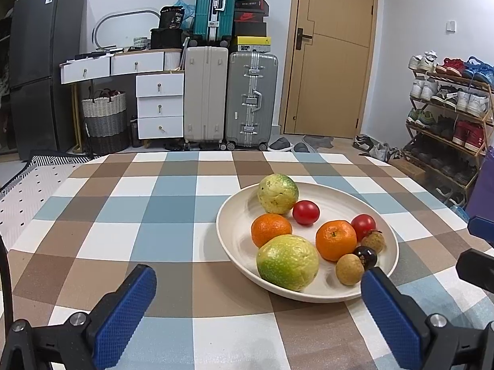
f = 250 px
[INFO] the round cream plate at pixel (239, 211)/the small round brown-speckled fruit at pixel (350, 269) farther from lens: round cream plate
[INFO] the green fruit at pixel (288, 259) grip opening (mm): 49
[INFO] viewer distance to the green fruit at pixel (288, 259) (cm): 18
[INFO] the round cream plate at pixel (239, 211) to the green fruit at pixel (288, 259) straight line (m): 0.12
